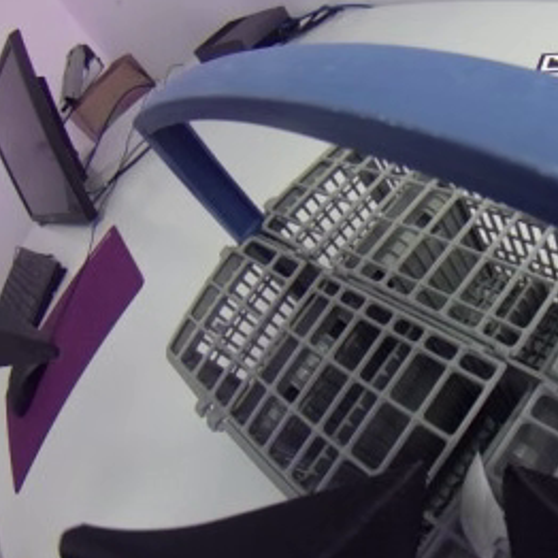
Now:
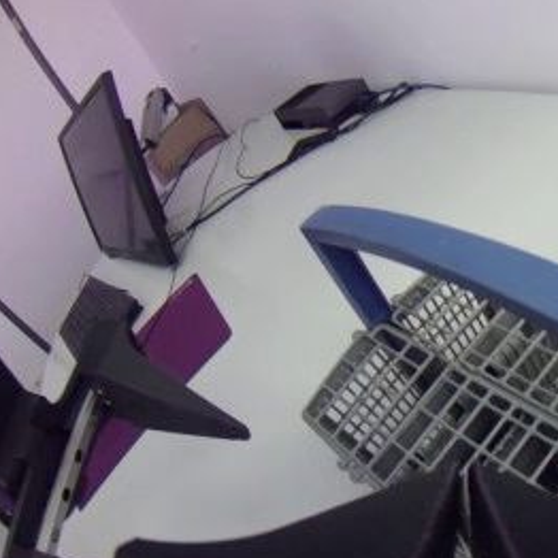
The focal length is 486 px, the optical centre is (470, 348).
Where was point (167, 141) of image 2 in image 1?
[95, 99]
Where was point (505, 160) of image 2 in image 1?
hidden
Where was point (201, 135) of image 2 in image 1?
[127, 87]
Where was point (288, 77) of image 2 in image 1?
[211, 18]
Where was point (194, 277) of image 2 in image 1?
[113, 230]
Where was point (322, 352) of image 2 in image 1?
hidden
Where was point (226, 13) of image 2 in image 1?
out of view
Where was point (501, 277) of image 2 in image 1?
[281, 83]
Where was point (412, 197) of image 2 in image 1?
hidden
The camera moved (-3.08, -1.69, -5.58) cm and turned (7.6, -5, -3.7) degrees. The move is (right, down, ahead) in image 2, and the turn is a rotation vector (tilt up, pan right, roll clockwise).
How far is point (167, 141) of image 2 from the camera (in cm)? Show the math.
In image 1: (95, 99)
Lens distortion: too large to triangulate
Estimated depth ≈ 164.9 cm
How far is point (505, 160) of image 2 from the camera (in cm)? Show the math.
In image 1: hidden, so can't triangulate
Estimated depth ≈ 57.0 cm
